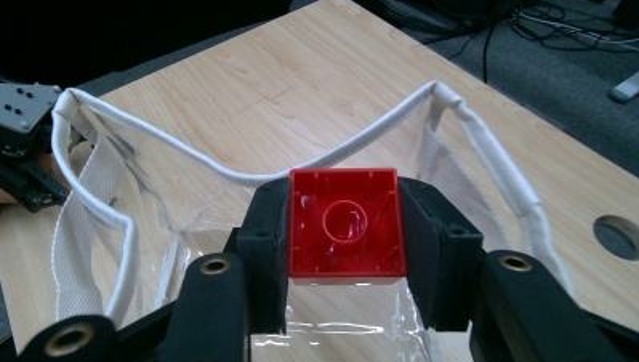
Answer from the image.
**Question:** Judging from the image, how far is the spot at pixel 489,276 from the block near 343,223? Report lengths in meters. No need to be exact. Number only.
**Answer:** 0.04

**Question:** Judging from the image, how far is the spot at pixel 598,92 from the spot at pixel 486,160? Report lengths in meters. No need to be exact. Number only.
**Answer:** 1.64

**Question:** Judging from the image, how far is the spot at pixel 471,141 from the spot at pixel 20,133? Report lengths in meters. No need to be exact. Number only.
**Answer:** 0.37

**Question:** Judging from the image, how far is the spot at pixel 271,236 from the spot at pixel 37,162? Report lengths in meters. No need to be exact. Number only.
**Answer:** 0.37

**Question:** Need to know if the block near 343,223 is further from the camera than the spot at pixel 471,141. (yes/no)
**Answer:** No

